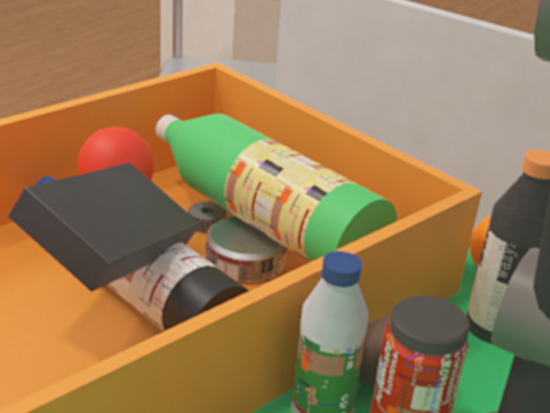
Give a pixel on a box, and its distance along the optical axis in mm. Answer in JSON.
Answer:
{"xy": [102, 222], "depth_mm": 729}

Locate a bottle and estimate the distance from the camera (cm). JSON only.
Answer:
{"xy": [273, 186], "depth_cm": 85.5}

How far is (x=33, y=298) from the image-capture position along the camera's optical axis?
84.9 cm

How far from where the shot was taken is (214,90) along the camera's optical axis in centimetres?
110.0

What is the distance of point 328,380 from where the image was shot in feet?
2.268

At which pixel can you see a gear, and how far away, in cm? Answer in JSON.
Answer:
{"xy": [207, 214], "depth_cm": 97.4}

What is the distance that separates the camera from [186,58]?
2.538m

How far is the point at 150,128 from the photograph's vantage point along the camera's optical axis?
1.052 metres

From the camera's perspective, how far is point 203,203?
0.996 meters

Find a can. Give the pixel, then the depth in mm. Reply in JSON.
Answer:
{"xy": [243, 251], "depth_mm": 884}

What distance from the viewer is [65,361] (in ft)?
2.534

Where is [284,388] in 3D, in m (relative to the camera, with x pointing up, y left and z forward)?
(-0.159, -0.008, 0.758)

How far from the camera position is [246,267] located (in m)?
0.883
